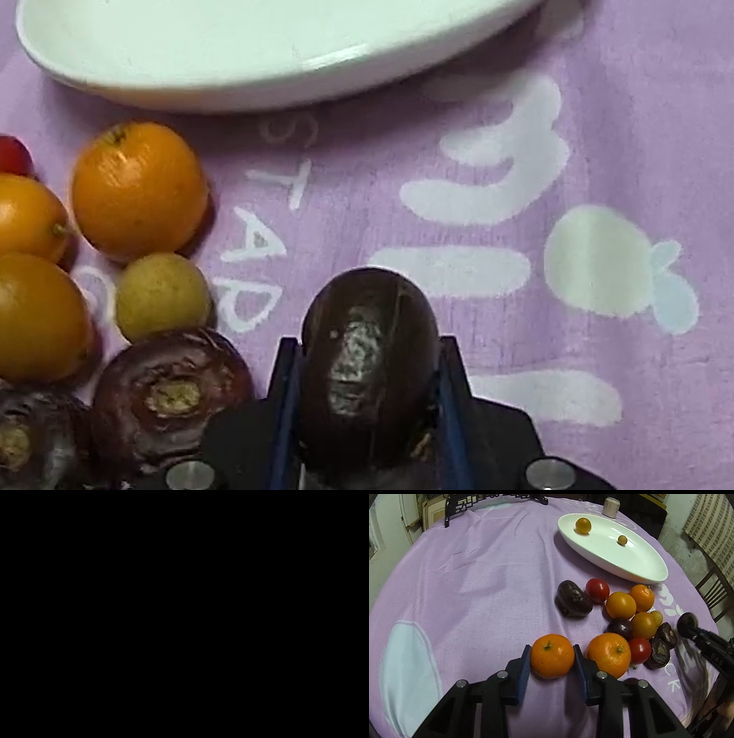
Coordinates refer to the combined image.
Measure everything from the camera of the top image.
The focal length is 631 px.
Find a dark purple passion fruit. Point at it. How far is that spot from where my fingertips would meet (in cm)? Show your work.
Where the fingertips would meet: at (377, 371), depth ~ 12.9 cm
Dark purple passion fruit: at (368, 376), depth ~ 10.0 cm
Ahead = object depth - fingertip depth = 10.0 - 12.9 = -2.9 cm
Right of the fingertips ~ -0.2 cm
Down from the fingertips ~ -0.7 cm
Total distance = sqrt(ahead**2 + right**2 + down**2) = sqrt((-2.9)**2 + (-0.2)**2 + (-0.7)**2) = 3.0 cm
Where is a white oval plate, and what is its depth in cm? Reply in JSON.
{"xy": [443, 23], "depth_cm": 16.7}
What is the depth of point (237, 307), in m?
0.162
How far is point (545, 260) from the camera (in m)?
0.152
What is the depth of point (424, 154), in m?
0.186
